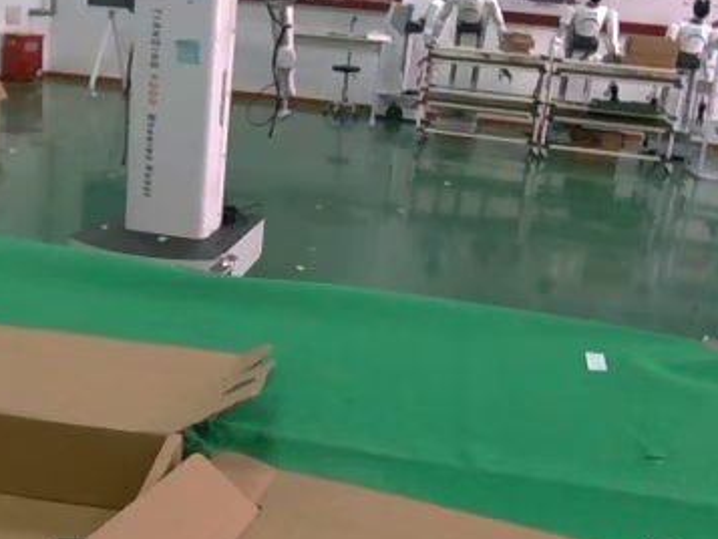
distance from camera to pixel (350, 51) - 6.54 metres
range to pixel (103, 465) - 0.44 metres
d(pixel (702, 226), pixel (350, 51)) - 3.24 metres
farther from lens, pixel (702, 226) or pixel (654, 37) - pixel (654, 37)
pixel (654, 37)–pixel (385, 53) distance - 2.06 metres
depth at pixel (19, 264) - 0.79 metres
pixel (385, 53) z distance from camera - 6.39 metres
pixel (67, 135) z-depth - 5.20 metres
